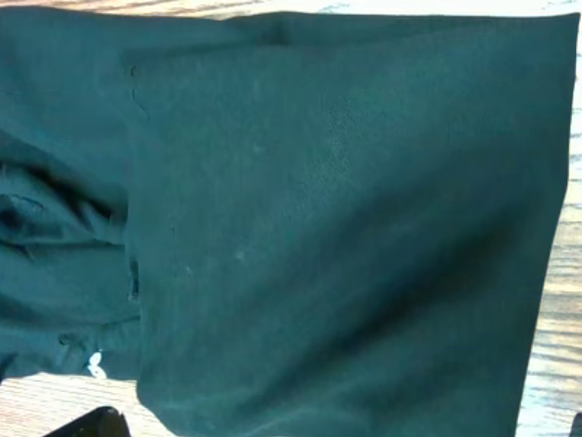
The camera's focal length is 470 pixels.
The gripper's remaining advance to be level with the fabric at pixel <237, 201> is 14.3 centimeters.
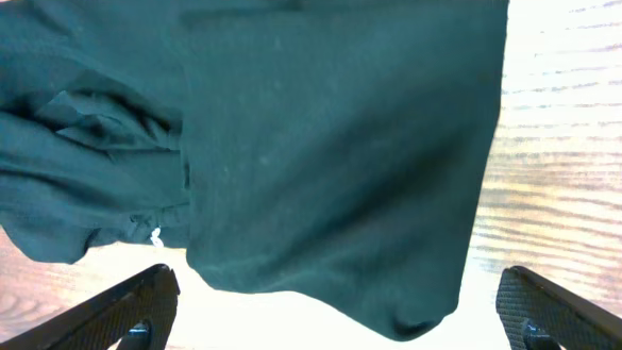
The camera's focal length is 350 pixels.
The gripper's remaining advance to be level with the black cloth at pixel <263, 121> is 14.2 centimeters.
